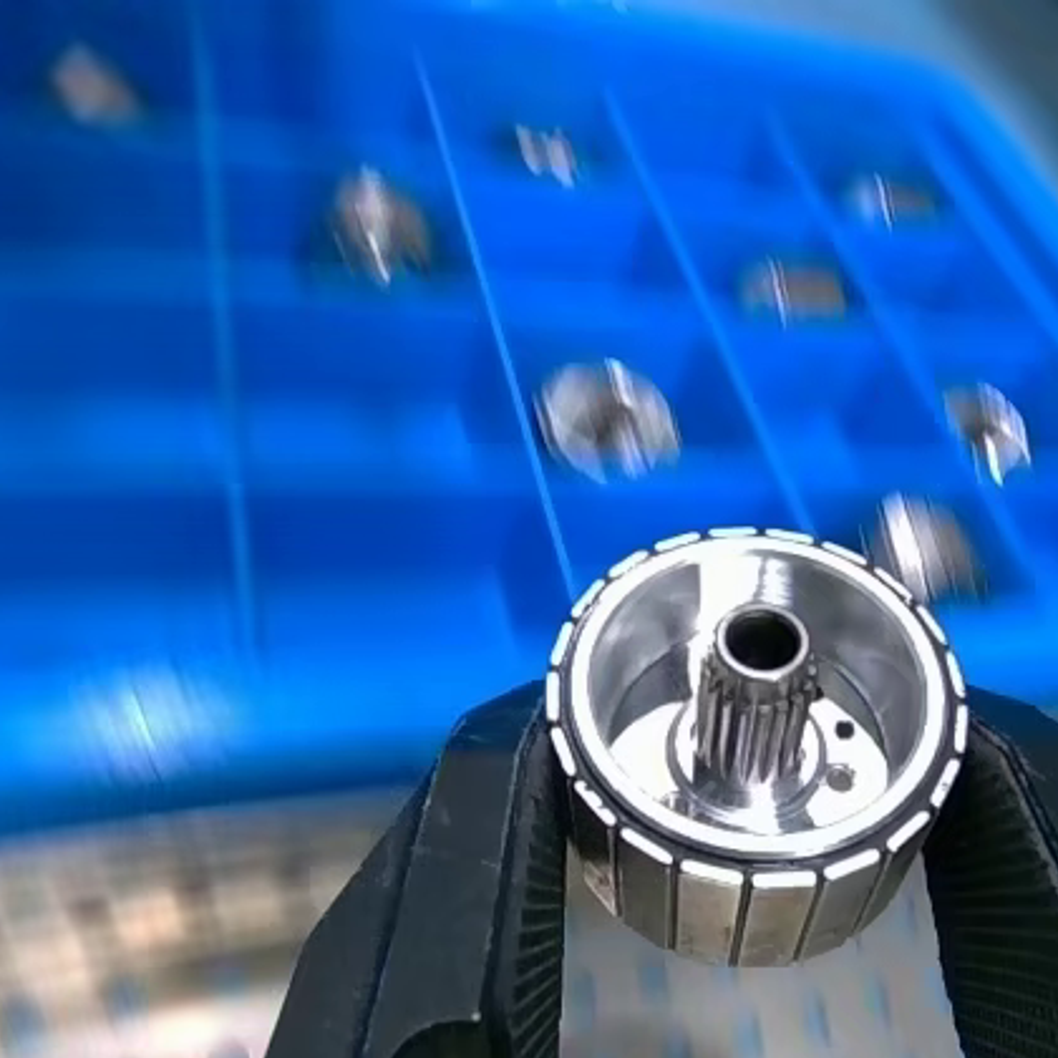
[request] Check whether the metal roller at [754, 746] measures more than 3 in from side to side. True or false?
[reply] false
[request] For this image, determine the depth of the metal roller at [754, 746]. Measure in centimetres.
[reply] 8.2 cm
